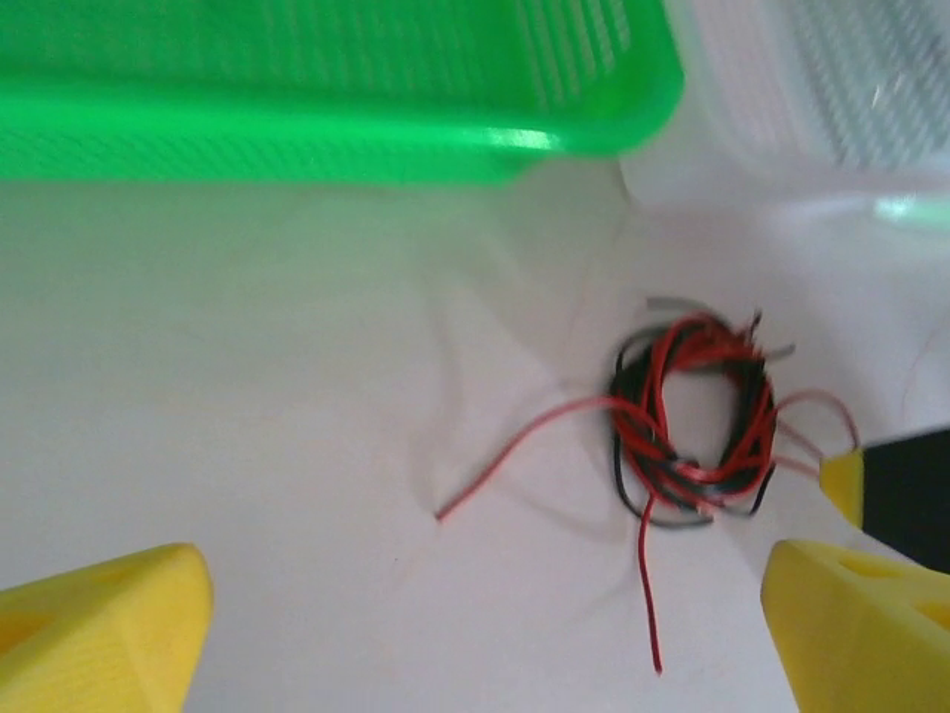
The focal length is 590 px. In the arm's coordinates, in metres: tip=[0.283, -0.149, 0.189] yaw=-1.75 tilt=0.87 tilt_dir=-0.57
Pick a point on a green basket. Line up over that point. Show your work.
Green basket: pixel (499, 85)
Spot straight below the gripper: (318, 566)
Gap right in the image ≈ 0.079 m
Gap up in the image ≈ 0.262 m
Image right, in the arm's axes = (cos(yaw), sin(yaw)) = (cos(-1.75), sin(-1.75)) = (-0.178, -0.984)
Image up, in the arm's axes = (-sin(yaw), cos(yaw)) = (0.984, -0.178)
Move = gap right × image right + gap up × image up = 0.079 × (-0.178, -0.984) + 0.262 × (0.984, -0.178) = (0.244, -0.124) m
Goal = tip + move = (0.283, -0.149) + (0.244, -0.124) = (0.527, -0.273) m
Length of the move = √(0.244² + (-0.124)²) = 0.274 m
Already lined up (within 0.02 m)? 0.274 ≥ 0.02, so no
